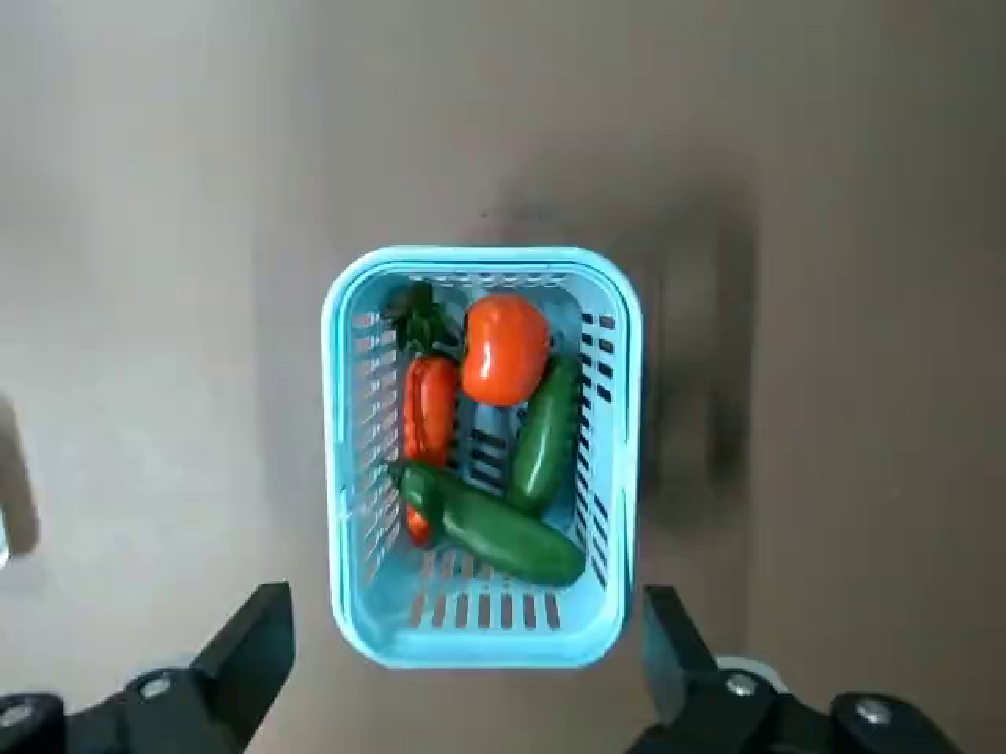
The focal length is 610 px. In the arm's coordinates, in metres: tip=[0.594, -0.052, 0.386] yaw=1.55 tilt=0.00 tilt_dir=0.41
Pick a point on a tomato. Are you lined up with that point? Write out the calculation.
Tomato: pixel (508, 329)
Where the gripper would land: (494, 401)
Error right in the image ≈ 0.011 m
Error up in the image ≈ 0.056 m
Image right, in the arm's axes = (cos(yaw), sin(yaw)) = (cos(1.55), sin(1.55)) = (0.021, 1.000)
Image up, in the arm's axes = (-sin(yaw), cos(yaw)) = (-1.000, 0.021)
Move = error right × image right + error up × image up = 0.011 × (0.021, 1.000) + 0.056 × (-1.000, 0.021) = (-0.056, 0.012) m
Target = tip + move = (0.594, -0.052) + (-0.056, 0.012) = (0.538, -0.040) m
Distance to move = √((-0.056)² + 0.012²) = 0.057 m
Lined up (within 0.02 m)? 0.057 ≥ 0.02, so no
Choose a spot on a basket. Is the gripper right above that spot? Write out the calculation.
Basket: pixel (417, 608)
Where the gripper would land: (494, 401)
Error right in the image ≈ -0.058 m
Error up in the image ≈ -0.149 m
Image right, in the arm's axes = (cos(yaw), sin(yaw)) = (cos(1.55), sin(1.55)) = (0.021, 1.000)
Image up, in the arm's axes = (-sin(yaw), cos(yaw)) = (-1.000, 0.021)
Move = error right × image right + error up × image up = -0.058 × (0.021, 1.000) + (-0.149) × (-1.000, 0.021) = (0.148, -0.061) m
Target = tip + move = (0.594, -0.052) + (0.148, -0.061) = (0.742, -0.113) m
Distance to move = √(0.148² + (-0.061)²) = 0.160 m
Lined up (within 0.02 m)? 0.160 ≥ 0.02, so no
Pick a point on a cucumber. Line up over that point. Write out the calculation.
Cucumber: pixel (511, 541)
Where the gripper would land: (494, 401)
Error right in the image ≈ 0.012 m
Error up in the image ≈ -0.108 m
Image right, in the arm's axes = (cos(yaw), sin(yaw)) = (cos(1.55), sin(1.55)) = (0.021, 1.000)
Image up, in the arm's axes = (-sin(yaw), cos(yaw)) = (-1.000, 0.021)
Move = error right × image right + error up × image up = 0.012 × (0.021, 1.000) + (-0.108) × (-1.000, 0.021) = (0.108, 0.010) m
Target = tip + move = (0.594, -0.052) + (0.108, 0.010) = (0.702, -0.042) m
Distance to move = √(0.108² + 0.010²) = 0.108 m
Lined up before moving (within 0.02 m)? 0.108 ≥ 0.02, so no
